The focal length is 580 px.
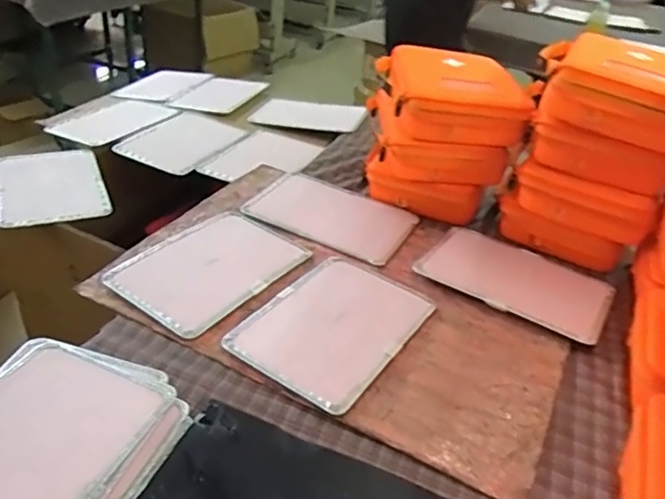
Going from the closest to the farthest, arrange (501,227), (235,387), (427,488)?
1. (427,488)
2. (235,387)
3. (501,227)

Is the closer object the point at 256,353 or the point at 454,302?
the point at 256,353

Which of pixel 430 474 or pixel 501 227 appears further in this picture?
pixel 501 227

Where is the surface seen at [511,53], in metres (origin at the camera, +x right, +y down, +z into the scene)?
(0.563, -0.617, 1.853)

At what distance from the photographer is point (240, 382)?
0.63 meters

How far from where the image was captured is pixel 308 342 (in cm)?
66.5

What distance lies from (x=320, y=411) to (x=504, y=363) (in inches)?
8.96

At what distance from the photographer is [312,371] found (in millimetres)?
634

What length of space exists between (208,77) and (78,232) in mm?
692

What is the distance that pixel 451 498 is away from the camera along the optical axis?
0.54 metres

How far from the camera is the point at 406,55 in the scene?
99.7cm

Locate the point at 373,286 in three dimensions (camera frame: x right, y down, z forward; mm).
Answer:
(53, 49, 769)

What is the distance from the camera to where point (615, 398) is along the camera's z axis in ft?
2.17

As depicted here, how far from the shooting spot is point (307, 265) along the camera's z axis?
793 millimetres

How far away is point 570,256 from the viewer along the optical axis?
86.0 centimetres

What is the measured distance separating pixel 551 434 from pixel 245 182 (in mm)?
604

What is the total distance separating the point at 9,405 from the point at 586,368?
0.62m

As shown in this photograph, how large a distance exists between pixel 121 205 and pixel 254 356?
0.70m

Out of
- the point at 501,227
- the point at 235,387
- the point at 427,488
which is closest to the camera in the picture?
the point at 427,488

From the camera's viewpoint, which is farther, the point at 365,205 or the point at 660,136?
the point at 365,205

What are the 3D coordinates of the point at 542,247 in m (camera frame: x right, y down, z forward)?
(0.310, -0.003, 0.875)

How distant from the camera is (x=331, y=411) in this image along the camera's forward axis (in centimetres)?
59.7

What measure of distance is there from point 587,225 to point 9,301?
159.9cm
